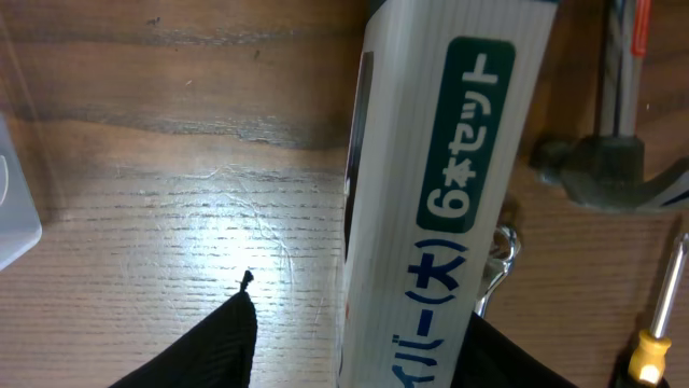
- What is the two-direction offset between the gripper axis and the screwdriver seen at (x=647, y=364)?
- 5.4 in right, 2.5 in down
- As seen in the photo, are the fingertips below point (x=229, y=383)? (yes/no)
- no
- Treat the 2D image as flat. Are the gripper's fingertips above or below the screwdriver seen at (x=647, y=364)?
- above
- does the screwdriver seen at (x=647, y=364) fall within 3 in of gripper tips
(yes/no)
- no
